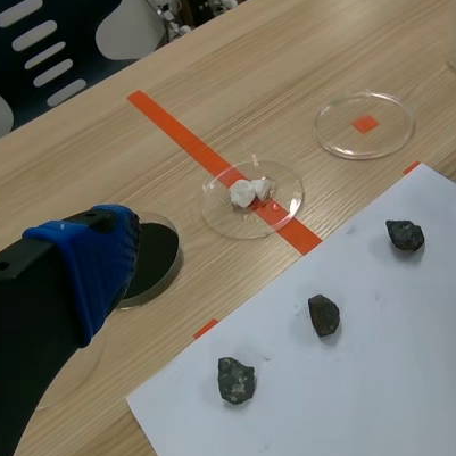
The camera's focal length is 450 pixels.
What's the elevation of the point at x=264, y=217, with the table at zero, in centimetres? About 0.0 cm
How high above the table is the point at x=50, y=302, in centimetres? About 21.8 cm
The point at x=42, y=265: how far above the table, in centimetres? About 22.5 cm
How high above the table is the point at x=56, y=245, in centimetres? About 22.3 cm
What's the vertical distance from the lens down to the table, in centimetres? About 28.7 cm
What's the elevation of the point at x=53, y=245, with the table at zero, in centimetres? About 22.4 cm
